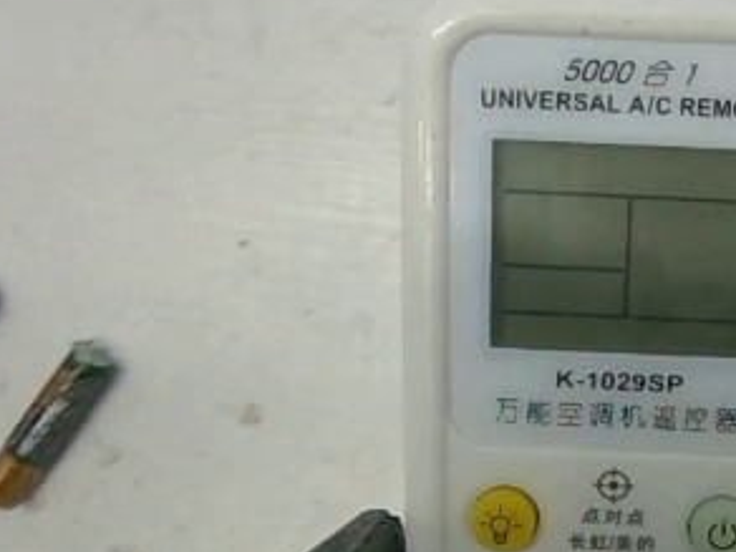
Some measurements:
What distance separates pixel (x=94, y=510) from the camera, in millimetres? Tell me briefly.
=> Along the camera's viewing axis, pixel (x=94, y=510) is 271 mm out.
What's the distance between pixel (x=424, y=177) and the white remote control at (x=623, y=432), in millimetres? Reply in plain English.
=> Straight-line distance, pixel (x=424, y=177) to the white remote control at (x=623, y=432): 35 mm.
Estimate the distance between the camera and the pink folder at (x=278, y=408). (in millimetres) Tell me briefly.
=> There isn't a pink folder in this view.
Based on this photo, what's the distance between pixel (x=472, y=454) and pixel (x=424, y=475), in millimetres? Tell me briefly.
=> From pixel (x=472, y=454) to pixel (x=424, y=475) it is 6 mm.
